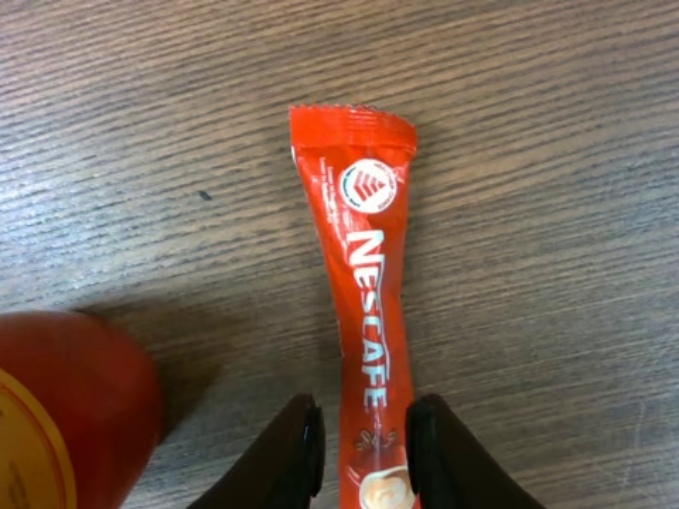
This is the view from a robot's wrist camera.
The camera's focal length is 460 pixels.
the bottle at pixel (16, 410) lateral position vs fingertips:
6.5 cm left
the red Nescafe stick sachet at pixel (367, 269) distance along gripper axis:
3.2 cm
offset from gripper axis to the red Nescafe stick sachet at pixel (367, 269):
0.0 cm right, 1.8 cm up
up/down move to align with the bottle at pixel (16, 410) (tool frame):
0.9 cm up
